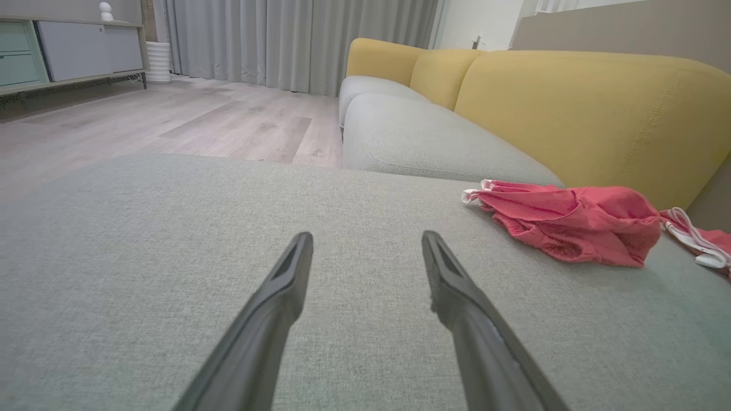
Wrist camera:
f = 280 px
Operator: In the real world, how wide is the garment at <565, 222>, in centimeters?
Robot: 7.5
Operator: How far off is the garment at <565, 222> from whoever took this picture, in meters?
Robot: 0.278
